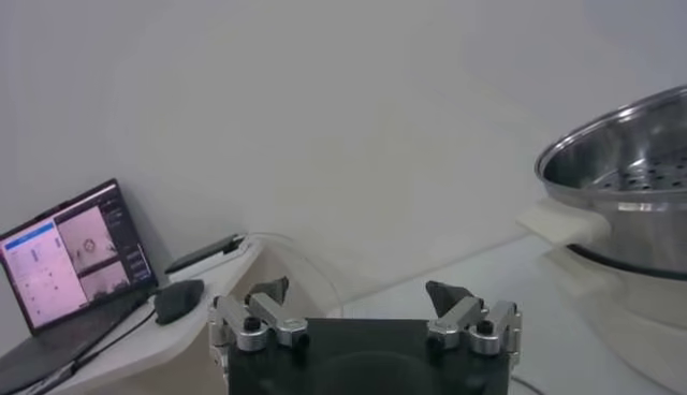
<question>I need to know: is the spot at (152, 291) nearer the camera than the spot at (535, 291) is? Write 1 for yes and 0 for no.</question>
<answer>0</answer>
<question>I need to know: is the spot at (33, 162) nearer the camera than the spot at (140, 349) is? Write 1 for yes and 0 for no.</question>
<answer>0</answer>
<question>How far do you reckon the spot at (369, 222) is from the spot at (349, 90)?</question>
<answer>10.3 inches</answer>
